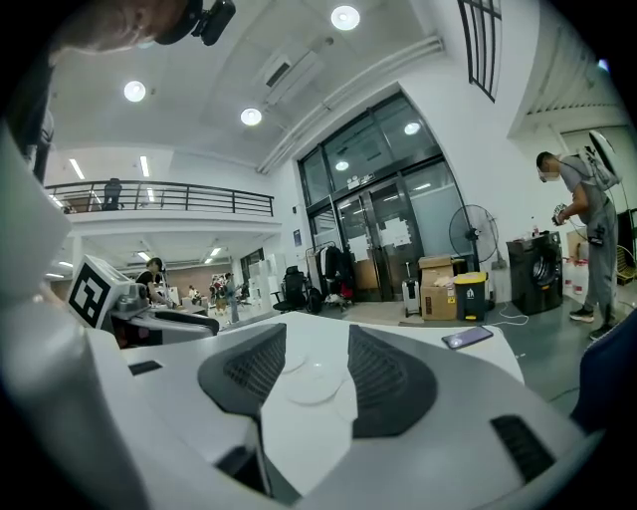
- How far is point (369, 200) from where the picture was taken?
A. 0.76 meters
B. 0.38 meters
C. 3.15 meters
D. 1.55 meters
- C. 3.15 meters
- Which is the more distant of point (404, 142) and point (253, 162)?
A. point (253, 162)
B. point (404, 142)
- A. point (253, 162)
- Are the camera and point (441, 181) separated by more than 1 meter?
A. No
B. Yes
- B. Yes
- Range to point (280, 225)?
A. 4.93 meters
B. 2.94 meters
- A. 4.93 meters
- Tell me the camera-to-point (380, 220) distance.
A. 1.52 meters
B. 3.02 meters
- B. 3.02 meters
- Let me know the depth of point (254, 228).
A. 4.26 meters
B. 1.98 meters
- A. 4.26 meters
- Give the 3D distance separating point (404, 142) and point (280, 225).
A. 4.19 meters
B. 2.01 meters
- A. 4.19 meters
